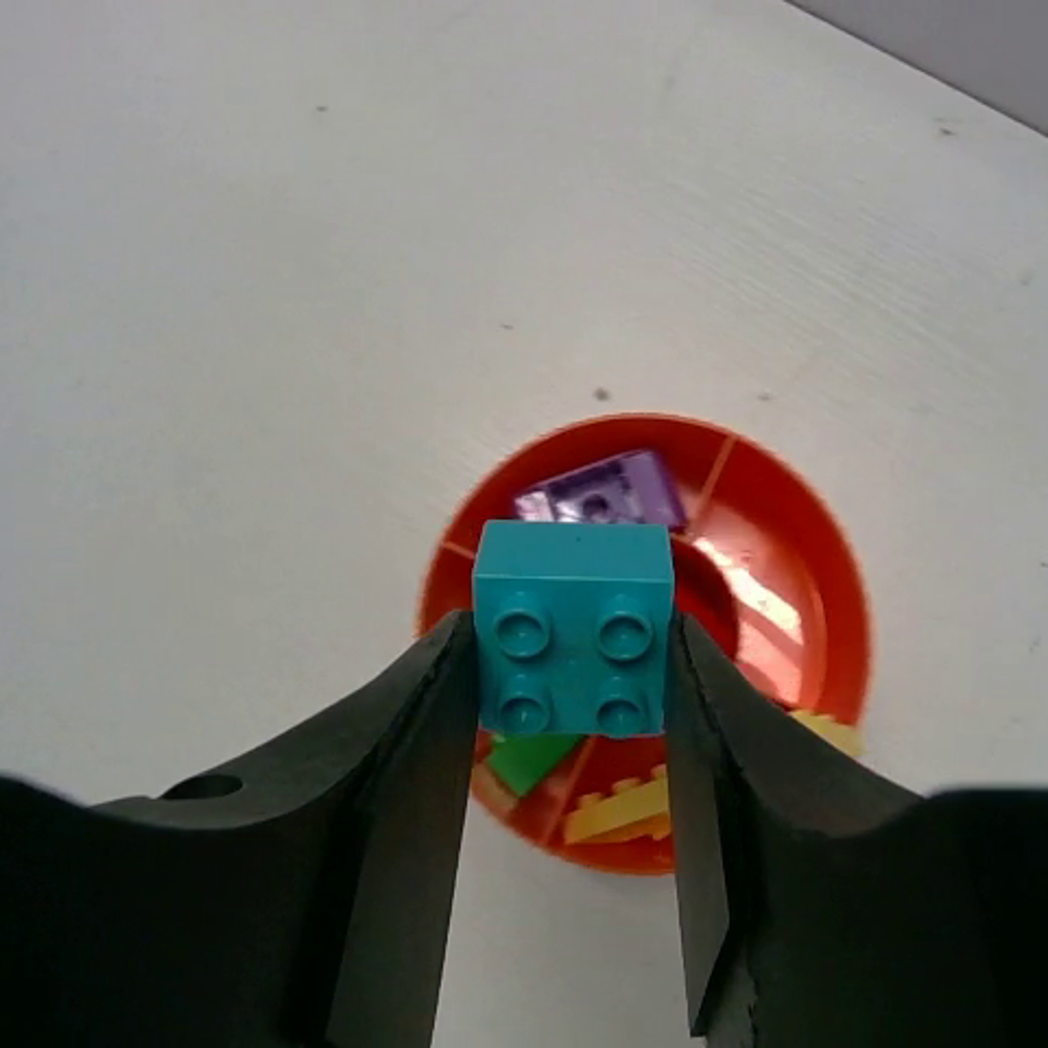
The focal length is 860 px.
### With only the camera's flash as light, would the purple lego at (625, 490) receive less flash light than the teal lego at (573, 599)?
yes

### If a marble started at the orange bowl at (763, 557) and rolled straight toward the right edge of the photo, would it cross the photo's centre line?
no

